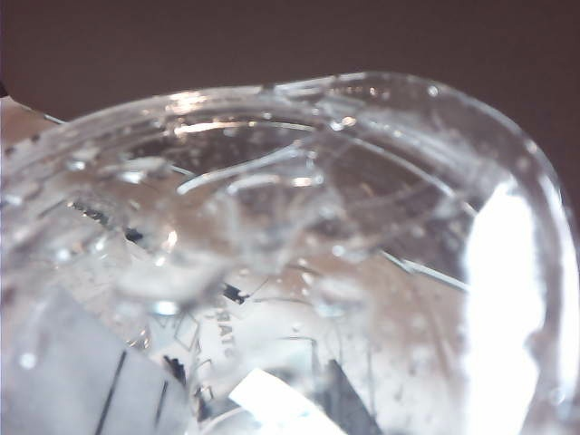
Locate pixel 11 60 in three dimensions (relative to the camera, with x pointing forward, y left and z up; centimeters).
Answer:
(73.5, 50.7, 27.9)

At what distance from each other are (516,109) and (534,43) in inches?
1.74

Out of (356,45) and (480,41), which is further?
(356,45)

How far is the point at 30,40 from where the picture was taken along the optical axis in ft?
2.149

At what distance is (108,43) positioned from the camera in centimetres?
53.8

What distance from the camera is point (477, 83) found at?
0.968 ft

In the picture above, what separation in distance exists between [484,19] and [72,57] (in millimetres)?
573

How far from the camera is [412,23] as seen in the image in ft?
0.979

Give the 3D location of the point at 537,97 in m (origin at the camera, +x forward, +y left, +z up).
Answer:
(0.277, -0.162, 0.079)

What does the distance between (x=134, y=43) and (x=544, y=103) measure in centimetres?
44.9

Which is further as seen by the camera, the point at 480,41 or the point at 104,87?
the point at 104,87

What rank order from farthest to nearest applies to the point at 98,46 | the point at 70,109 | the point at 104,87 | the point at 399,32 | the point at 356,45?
the point at 70,109 > the point at 104,87 > the point at 98,46 > the point at 356,45 > the point at 399,32

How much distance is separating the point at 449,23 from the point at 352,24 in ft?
0.250

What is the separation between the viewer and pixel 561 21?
24.7cm

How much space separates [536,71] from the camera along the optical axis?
0.269m

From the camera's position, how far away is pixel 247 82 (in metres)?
0.430

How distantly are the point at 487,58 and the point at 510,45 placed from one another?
0.016m

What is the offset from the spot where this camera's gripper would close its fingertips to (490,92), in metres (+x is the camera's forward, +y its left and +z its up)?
(0.197, -0.147, 0.124)

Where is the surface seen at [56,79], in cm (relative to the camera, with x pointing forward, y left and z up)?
(67.8, 39.1, 22.4)

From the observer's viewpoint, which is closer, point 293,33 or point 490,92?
point 490,92

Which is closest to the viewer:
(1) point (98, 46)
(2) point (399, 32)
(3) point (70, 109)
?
(2) point (399, 32)

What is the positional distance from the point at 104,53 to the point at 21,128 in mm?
392

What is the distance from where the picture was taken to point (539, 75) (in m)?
0.269

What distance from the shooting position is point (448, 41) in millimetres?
291

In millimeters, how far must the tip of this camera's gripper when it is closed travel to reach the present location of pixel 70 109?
756

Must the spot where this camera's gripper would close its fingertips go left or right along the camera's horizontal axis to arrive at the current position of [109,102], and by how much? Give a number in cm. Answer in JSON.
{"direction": "left", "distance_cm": 27.1}
